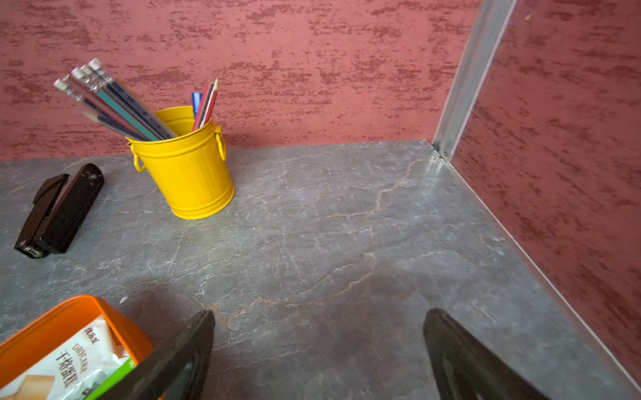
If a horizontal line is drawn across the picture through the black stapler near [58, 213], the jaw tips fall below it.
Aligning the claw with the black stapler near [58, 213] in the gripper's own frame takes 34 centimeters to the left and 6 centimeters down.
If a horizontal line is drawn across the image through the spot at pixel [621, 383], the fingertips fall above it.
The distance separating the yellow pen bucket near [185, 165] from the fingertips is 25 centimeters.
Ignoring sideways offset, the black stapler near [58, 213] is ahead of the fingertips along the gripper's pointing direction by 19 centimeters.
